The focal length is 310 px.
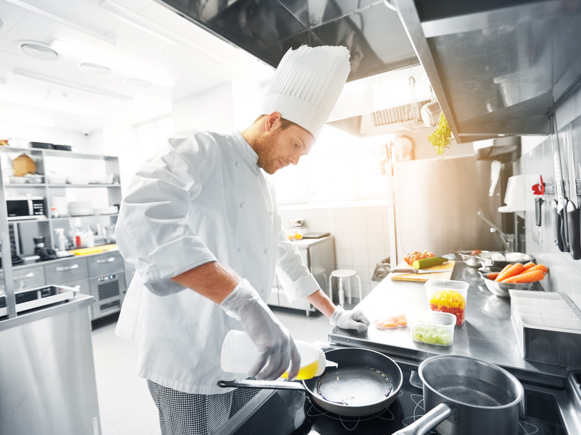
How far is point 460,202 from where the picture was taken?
271 cm

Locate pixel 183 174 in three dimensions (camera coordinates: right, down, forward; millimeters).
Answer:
(-300, -120, 878)

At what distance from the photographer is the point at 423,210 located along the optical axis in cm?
289

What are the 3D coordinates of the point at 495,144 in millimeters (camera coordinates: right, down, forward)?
(1380, -494, 2032)

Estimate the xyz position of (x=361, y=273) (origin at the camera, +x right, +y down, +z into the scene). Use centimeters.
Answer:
(92, 72, 393)

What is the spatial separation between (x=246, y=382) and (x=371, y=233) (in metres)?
3.29

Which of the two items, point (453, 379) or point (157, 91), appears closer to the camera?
point (453, 379)

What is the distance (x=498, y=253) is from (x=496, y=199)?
89 centimetres

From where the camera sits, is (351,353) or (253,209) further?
(253,209)

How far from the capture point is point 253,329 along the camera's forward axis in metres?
0.74

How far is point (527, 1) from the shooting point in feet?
1.39

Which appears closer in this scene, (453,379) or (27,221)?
(453,379)

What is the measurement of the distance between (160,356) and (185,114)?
4.19m

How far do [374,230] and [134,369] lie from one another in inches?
113

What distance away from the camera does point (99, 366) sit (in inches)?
112

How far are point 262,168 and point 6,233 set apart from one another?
1.25 m

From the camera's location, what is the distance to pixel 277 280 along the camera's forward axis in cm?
369

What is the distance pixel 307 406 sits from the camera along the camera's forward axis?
2.45 ft

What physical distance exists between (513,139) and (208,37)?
9.18ft

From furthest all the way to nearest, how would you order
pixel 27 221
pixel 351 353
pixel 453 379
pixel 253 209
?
1. pixel 27 221
2. pixel 253 209
3. pixel 351 353
4. pixel 453 379

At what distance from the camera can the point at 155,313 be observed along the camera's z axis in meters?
1.05

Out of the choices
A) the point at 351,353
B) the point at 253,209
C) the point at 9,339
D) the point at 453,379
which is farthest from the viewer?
the point at 9,339

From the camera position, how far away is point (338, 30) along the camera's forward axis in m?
0.95
